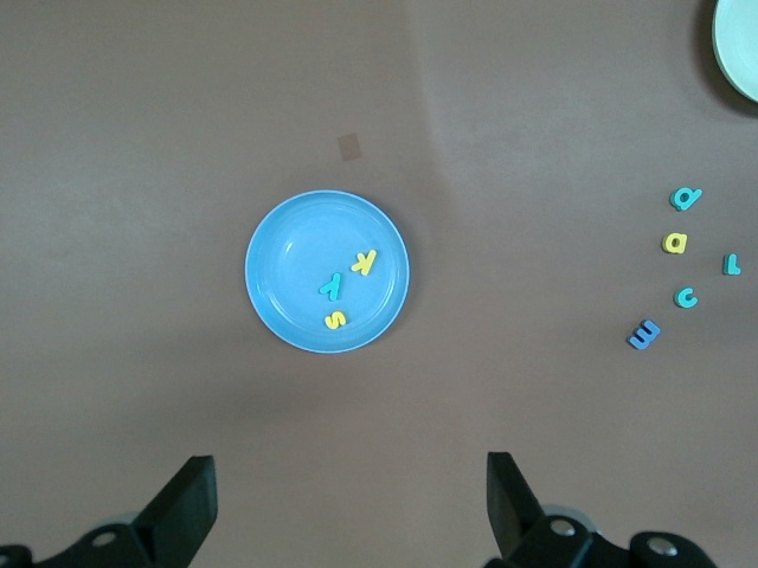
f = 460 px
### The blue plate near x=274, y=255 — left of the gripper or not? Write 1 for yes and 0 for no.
1

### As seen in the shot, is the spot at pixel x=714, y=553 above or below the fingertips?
below

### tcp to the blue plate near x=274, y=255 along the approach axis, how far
~0.412m

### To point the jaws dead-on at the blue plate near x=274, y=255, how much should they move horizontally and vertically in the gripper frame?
0.125m to the left and 0.069m up

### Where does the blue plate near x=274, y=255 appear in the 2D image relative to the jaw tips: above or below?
above

